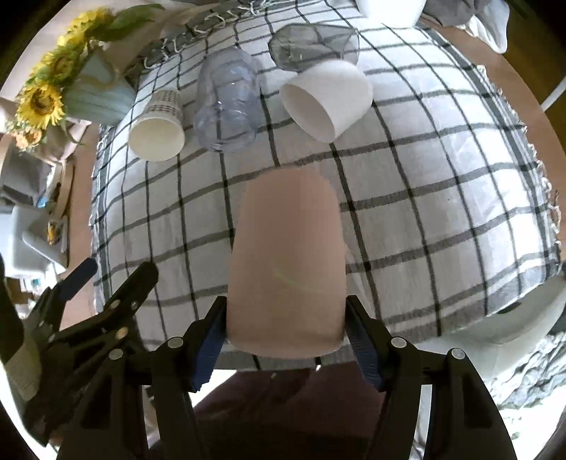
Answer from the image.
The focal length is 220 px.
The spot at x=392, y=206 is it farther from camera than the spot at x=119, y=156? no
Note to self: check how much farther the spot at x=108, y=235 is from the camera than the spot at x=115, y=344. About 18.8 centimetres further away.
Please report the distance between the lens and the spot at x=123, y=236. Roughly 25.1 centimetres.
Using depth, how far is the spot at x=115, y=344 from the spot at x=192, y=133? Looks like 25.0 centimetres.
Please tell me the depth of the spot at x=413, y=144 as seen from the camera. Maybe 17.1 centimetres.
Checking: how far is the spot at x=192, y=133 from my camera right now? I'd estimate 23.5 centimetres.
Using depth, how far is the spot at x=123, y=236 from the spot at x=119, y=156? Around 15.5 centimetres, point to point.
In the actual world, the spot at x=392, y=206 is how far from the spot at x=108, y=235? It's about 38.6 centimetres.
